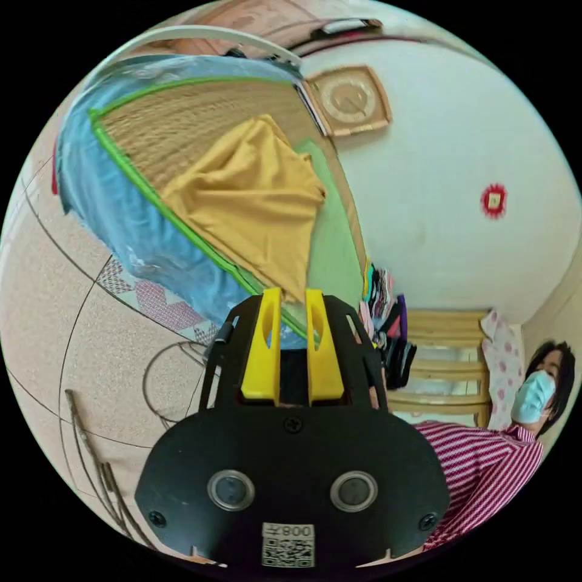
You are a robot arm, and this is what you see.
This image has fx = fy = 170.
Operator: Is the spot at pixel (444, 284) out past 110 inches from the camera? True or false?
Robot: False.
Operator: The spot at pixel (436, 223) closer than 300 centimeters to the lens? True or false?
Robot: True.
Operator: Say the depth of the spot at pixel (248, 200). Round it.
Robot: 36 centimeters.
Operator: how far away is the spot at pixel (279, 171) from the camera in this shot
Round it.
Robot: 44 centimeters.
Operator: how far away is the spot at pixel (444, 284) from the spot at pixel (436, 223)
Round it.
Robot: 91 centimeters.
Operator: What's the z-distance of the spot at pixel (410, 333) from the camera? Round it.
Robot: 212 centimeters.
